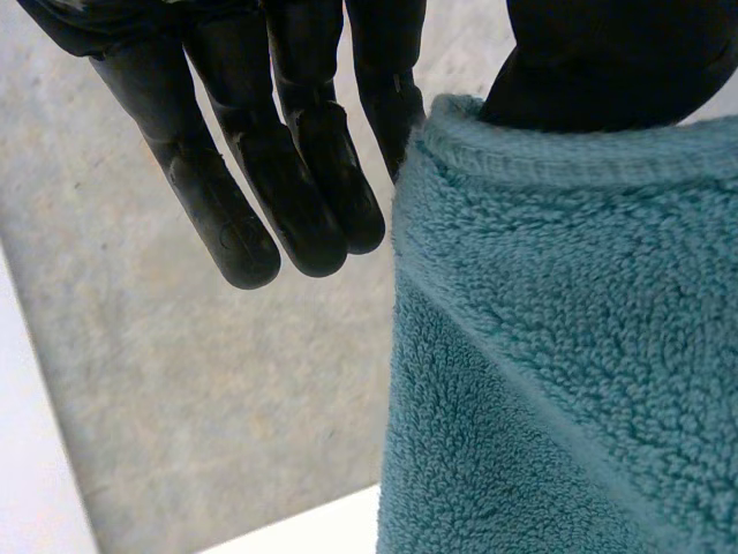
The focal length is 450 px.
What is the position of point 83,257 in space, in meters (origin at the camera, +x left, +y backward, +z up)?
(0.408, -0.639, 0.033)

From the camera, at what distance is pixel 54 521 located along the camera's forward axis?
56.1 centimetres

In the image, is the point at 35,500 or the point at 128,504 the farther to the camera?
the point at 128,504

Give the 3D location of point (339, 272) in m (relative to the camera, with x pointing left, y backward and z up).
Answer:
(0.048, -0.711, 0.012)

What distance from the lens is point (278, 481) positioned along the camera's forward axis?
27.23 inches

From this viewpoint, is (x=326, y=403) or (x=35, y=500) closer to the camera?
(x=35, y=500)

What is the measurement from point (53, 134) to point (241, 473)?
56.1 centimetres

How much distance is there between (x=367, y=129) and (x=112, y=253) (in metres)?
0.423

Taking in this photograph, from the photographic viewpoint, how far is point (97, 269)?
643mm

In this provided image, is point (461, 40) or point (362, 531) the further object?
point (461, 40)

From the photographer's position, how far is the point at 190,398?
66.6 centimetres

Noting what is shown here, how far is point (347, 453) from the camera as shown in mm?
713

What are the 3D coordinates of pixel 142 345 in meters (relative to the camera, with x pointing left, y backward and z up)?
(0.330, -0.654, -0.094)

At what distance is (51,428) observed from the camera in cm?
60.8

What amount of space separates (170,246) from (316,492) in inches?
17.17

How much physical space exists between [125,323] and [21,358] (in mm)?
129

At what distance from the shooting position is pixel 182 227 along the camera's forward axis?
66.5 cm

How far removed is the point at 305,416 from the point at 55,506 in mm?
335

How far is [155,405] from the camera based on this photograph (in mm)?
657

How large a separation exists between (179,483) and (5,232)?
43.1 centimetres

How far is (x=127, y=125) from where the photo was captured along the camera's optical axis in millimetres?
652
